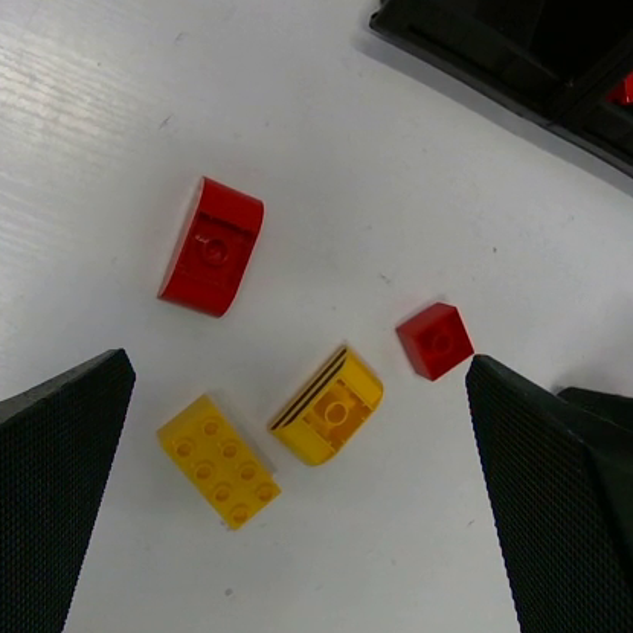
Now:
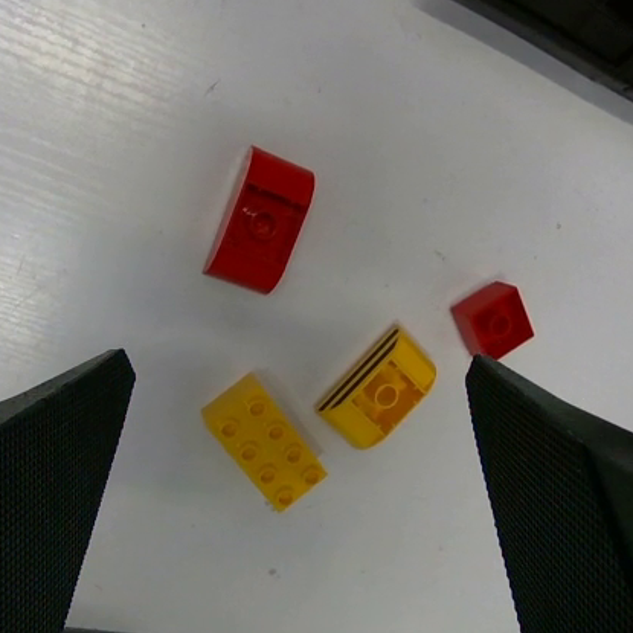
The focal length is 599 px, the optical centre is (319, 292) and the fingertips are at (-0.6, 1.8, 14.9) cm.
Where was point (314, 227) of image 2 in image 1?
[264, 253]
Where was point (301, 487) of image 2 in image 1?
[255, 504]
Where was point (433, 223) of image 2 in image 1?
[377, 248]
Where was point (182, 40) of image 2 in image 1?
[136, 77]
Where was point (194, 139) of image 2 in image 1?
[148, 170]
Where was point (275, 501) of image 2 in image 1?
[230, 519]
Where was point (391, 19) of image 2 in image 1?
[333, 60]
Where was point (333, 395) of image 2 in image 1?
[285, 414]
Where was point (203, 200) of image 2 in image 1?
[157, 228]
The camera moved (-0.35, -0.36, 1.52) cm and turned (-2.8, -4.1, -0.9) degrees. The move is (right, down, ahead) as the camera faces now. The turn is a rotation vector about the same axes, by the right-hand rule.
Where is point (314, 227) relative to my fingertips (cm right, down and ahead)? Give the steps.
In image 1: (264, 253)
Lens distortion: small
With the camera's turn undone = (264, 253) rotated by (2.8, 4.1, 0.9) degrees = (308, 223)
Parallax in x = 308 - 314 = -6 px, too small to triangulate
Depth by eye: about 29.3 cm
Right of the camera = (x - centre x) * depth / focal length = (314 - 319) * 29.3 / 599 = -0.2 cm
Down from the camera = (y - centre y) * depth / focal length = (227 - 292) * 29.3 / 599 = -3.2 cm
Offset = (right, down, depth) - fingertips = (-0.2, -3.2, 29.3) - (-0.6, 1.8, 14.9) = (0.4, -5.0, 14.4) cm
Between the fingers? no
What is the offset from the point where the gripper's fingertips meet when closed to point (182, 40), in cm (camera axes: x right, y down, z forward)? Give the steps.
In image 1: (136, 77)
Lens distortion: small
With the camera's turn undone = (136, 77) rotated by (2.8, 4.1, 0.9) degrees = (183, 45)
Parallax in y = 45 - 40 = 5 px, too small to triangulate
Depth by eye: about 25.8 cm
Right of the camera = (x - centre x) * depth / focal length = (182 - 319) * 25.8 / 599 = -5.9 cm
Down from the camera = (y - centre y) * depth / focal length = (40 - 292) * 25.8 / 599 = -10.9 cm
Offset = (right, down, depth) - fingertips = (-5.9, -10.9, 25.8) - (-0.6, 1.8, 14.9) = (-5.3, -12.7, 10.9) cm
Between the fingers? no
